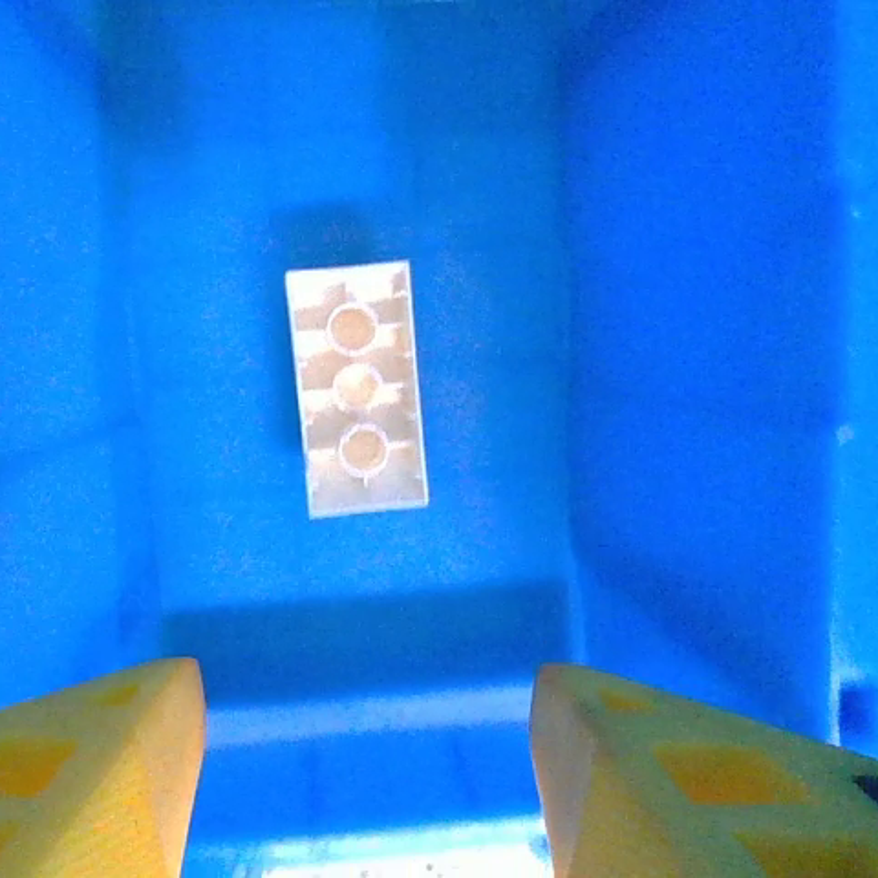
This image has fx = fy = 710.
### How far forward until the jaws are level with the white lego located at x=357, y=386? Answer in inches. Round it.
It's 4in.

